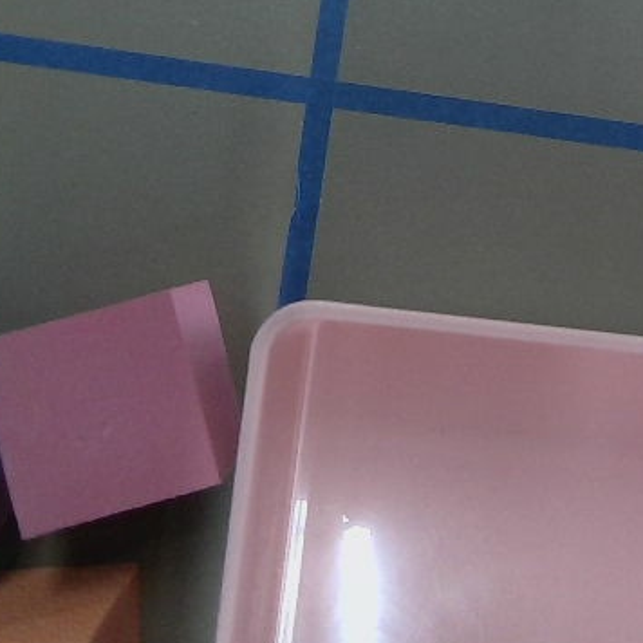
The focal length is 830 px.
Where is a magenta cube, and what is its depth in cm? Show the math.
Position in the image: (111, 401)
Opposite edges: (88, 313), (141, 504)
Span in pixels = √((141 − 88)² + (504 − 313)²) = 198 px
Actual span ≈ 5.9 cm
Distance = focal length × actual span / span in pixels = 830 × 5.9 / 198 = 24.7 cm
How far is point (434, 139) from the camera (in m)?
0.312
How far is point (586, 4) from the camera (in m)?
0.315
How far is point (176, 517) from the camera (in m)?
0.304
